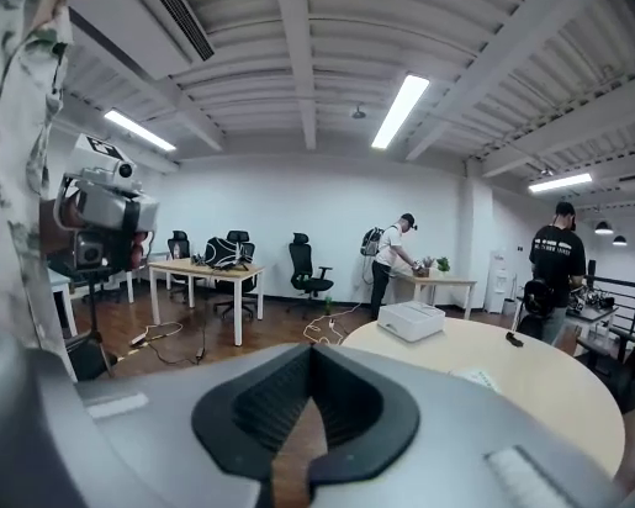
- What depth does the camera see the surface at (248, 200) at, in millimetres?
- 3043 mm
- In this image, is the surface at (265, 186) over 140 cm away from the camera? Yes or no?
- yes
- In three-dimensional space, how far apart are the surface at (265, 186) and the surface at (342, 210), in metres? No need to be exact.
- 1.36 m
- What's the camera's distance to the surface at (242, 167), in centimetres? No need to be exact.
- 302 cm
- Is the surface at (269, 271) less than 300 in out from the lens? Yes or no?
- yes
